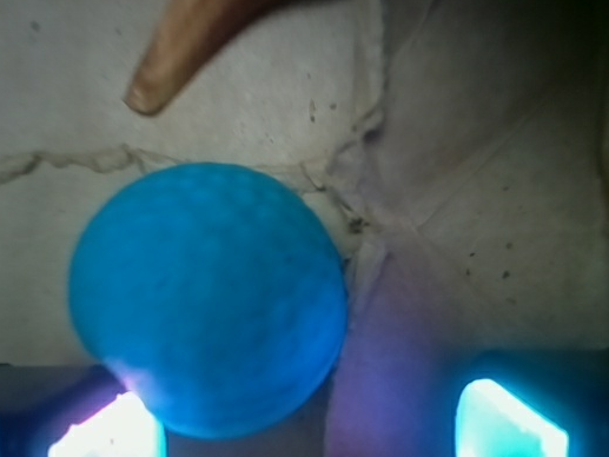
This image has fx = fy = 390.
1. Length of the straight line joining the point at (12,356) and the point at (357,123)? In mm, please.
83 millimetres
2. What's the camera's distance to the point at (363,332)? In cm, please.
7.3 centimetres
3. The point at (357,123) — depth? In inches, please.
2.9 inches
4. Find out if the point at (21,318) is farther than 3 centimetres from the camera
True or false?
true
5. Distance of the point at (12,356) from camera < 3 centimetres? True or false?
false
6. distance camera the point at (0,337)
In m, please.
0.072 metres
